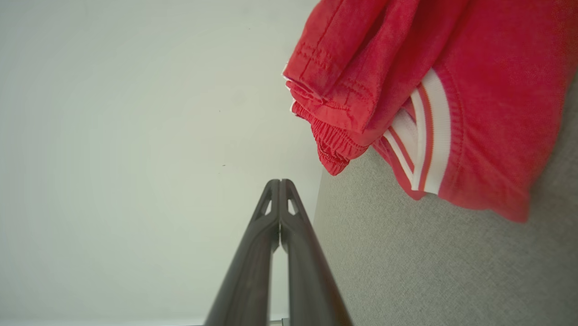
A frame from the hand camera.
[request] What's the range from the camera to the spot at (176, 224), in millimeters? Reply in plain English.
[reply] Relative to the camera, the spot at (176, 224) sits at a depth of 703 millimeters.
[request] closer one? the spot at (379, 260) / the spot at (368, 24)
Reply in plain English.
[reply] In the comparison between the spot at (379, 260) and the spot at (368, 24), the closer to the camera is the spot at (368, 24).
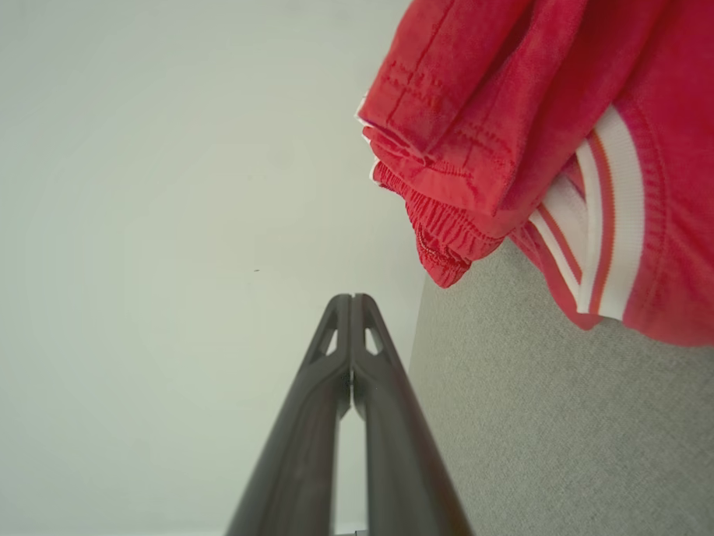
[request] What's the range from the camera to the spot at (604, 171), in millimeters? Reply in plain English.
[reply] Relative to the camera, the spot at (604, 171) sits at a depth of 118 millimeters.
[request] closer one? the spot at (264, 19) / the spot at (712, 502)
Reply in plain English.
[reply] In the comparison between the spot at (264, 19) and the spot at (712, 502), the closer to the camera is the spot at (712, 502).
